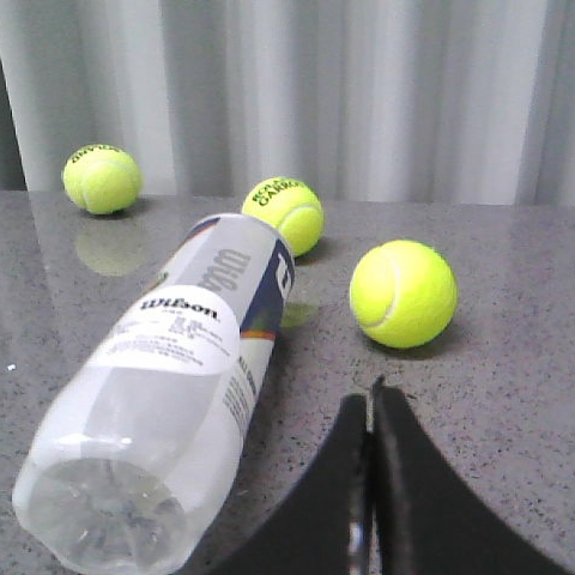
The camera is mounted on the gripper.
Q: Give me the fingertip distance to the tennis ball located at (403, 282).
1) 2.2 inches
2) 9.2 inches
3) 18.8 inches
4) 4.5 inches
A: 2) 9.2 inches
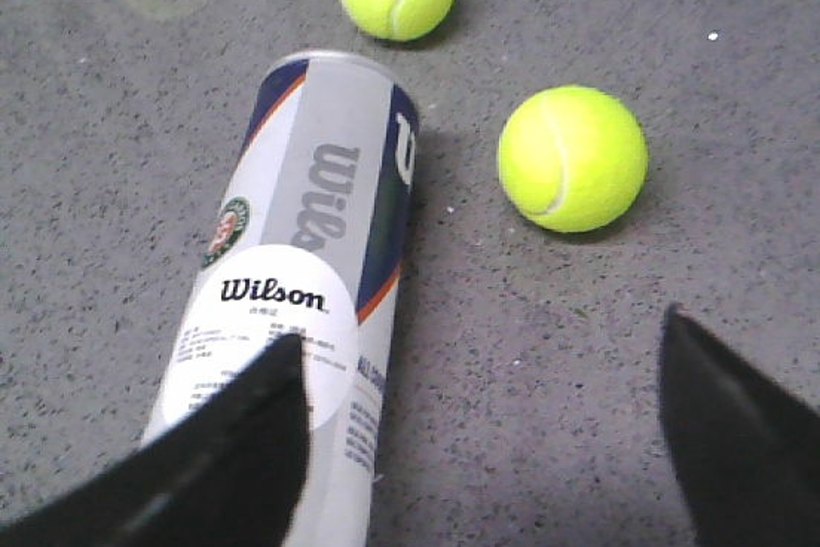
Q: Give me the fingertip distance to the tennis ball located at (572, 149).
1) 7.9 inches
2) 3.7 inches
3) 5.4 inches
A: 1) 7.9 inches
